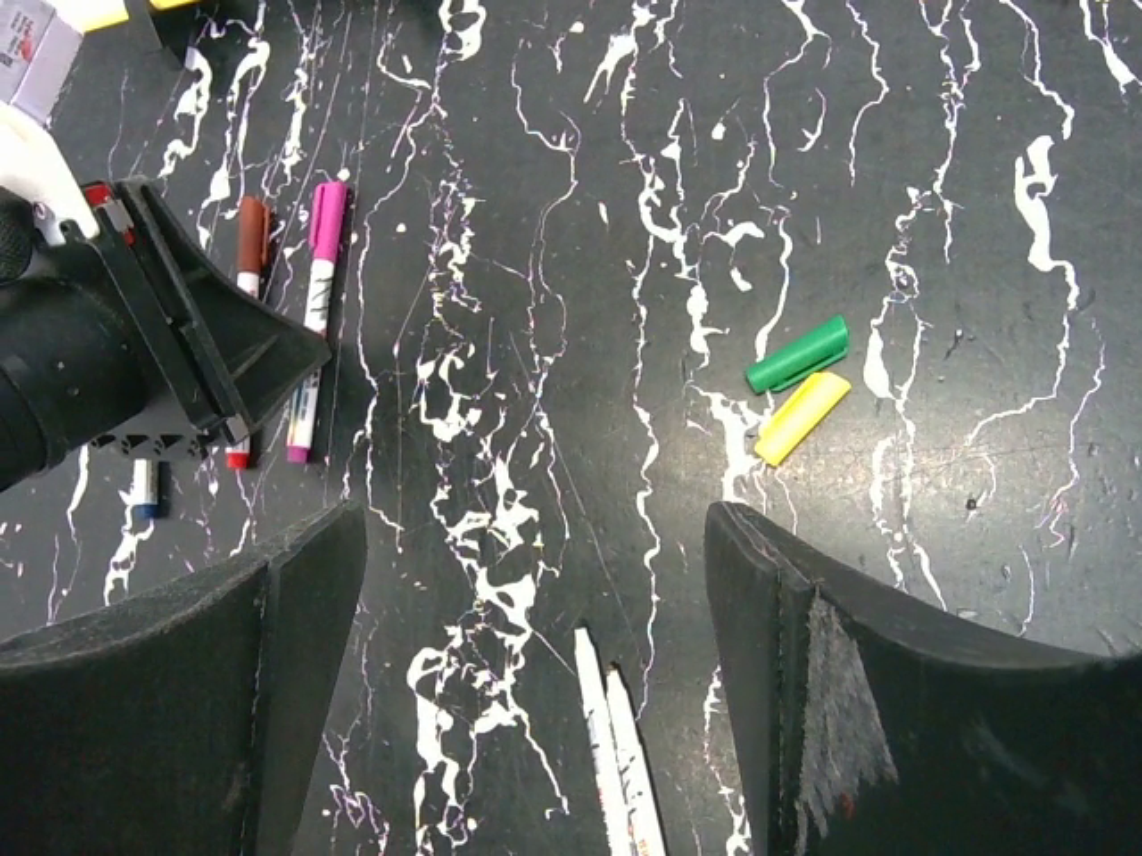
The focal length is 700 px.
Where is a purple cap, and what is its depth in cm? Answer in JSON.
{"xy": [327, 218], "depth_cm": 34.3}
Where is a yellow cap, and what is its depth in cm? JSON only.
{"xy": [823, 387], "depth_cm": 26.4}
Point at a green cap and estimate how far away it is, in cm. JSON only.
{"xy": [818, 348], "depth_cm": 26.6}
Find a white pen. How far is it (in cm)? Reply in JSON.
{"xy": [596, 712], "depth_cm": 27.6}
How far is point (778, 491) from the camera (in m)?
0.273
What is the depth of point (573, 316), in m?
0.309
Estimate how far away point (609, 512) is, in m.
0.293
